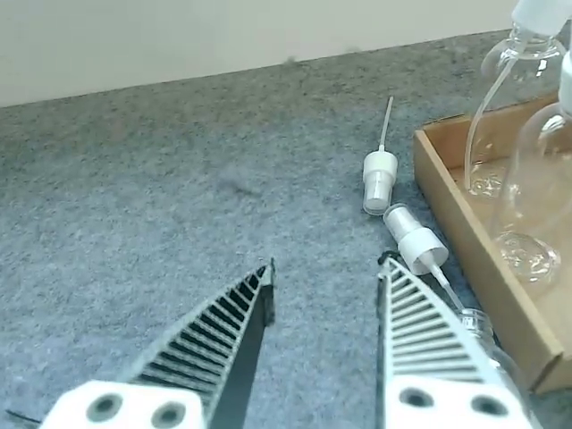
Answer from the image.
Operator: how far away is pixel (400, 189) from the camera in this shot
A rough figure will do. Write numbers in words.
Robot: twenty-seven centimetres
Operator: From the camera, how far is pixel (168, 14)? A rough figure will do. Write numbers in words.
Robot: thirty-nine centimetres
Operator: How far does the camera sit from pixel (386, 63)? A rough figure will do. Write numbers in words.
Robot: thirty-nine centimetres
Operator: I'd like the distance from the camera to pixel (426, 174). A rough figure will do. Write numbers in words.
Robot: twenty-five centimetres
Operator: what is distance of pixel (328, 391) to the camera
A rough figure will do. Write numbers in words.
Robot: nineteen centimetres
